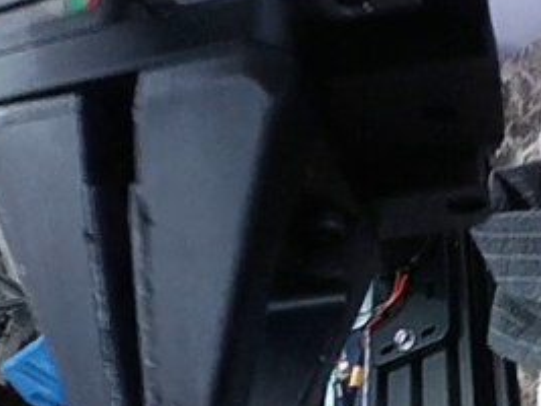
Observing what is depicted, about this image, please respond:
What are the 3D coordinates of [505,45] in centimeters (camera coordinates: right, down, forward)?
(21.4, -14.3, 59.7)

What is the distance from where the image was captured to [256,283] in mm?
85

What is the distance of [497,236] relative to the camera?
0.360 m

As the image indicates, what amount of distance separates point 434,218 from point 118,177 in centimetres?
6.5

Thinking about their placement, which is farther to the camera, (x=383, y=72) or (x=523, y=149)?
(x=523, y=149)

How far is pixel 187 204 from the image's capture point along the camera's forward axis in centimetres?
8.4

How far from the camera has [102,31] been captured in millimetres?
94

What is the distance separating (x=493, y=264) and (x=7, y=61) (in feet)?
1.028

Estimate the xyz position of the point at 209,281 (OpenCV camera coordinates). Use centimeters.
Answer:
(-0.7, 0.9, 8.3)

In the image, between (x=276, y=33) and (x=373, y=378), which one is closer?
(x=276, y=33)

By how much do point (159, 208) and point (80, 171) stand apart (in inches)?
0.49

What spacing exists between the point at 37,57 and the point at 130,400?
5.0 centimetres

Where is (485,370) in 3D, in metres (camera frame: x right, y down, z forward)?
(0.131, 0.106, 0.410)

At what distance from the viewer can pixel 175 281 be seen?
0.274 ft

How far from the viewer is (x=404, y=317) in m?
0.476

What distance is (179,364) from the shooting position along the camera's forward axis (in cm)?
8.3

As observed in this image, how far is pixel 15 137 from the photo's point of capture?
0.092 metres

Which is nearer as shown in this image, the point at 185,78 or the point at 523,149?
the point at 185,78

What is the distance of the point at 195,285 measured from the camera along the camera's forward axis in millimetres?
83

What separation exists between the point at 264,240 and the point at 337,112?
3.3 cm

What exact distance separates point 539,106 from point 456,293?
16.5cm
